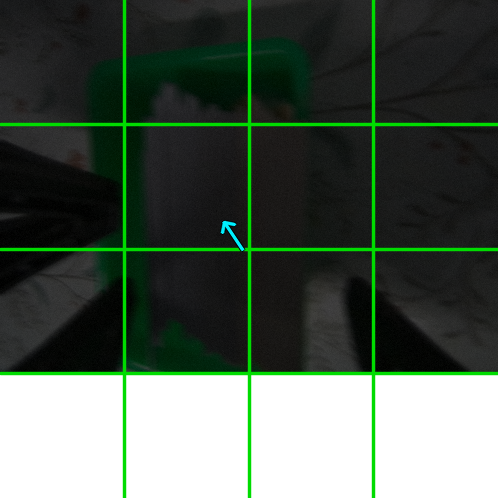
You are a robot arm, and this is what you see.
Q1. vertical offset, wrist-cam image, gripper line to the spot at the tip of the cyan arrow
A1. 3.1 cm up

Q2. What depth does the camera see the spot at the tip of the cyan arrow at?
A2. ~8.2 cm

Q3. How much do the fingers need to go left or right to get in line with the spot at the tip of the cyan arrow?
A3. 0.4 cm left

